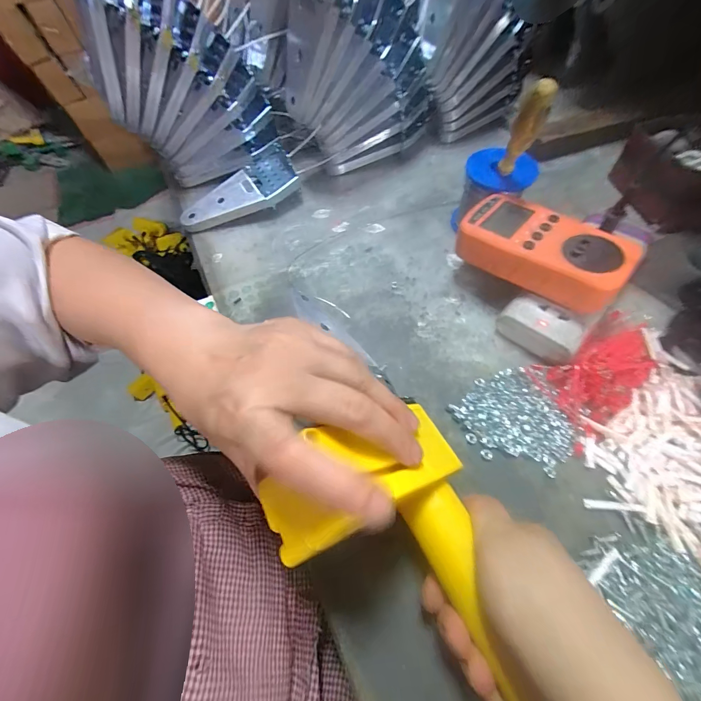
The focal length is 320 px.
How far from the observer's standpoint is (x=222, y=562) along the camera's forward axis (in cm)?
28.3

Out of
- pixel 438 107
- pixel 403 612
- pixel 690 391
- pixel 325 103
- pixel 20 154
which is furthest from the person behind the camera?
pixel 20 154

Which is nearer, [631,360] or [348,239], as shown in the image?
[631,360]

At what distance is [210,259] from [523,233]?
301 millimetres

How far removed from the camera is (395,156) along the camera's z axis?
422mm

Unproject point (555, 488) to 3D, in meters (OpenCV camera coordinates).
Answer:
(0.142, 0.096, 0.225)

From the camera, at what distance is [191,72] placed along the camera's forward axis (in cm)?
32.9

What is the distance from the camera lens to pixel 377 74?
336mm

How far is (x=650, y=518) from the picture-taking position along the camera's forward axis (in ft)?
0.678

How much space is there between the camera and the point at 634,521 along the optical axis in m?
0.209

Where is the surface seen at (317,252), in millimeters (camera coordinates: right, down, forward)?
(-36, -104, 345)

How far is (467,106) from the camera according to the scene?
41.9cm

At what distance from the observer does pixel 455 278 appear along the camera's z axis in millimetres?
324

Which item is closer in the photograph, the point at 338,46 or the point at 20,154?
the point at 338,46

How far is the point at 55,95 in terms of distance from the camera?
1.430 meters

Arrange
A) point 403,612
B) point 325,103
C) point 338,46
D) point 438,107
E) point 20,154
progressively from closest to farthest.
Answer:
point 403,612 → point 338,46 → point 325,103 → point 438,107 → point 20,154

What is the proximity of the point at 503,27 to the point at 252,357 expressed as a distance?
47.5cm

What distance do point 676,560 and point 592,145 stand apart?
464mm

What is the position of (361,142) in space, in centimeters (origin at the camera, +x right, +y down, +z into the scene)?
(1.4, -25.0, 39.0)

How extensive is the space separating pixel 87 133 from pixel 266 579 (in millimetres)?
2130

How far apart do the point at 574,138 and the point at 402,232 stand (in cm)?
26.5

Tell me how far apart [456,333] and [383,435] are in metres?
0.175

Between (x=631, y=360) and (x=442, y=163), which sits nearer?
(x=631, y=360)
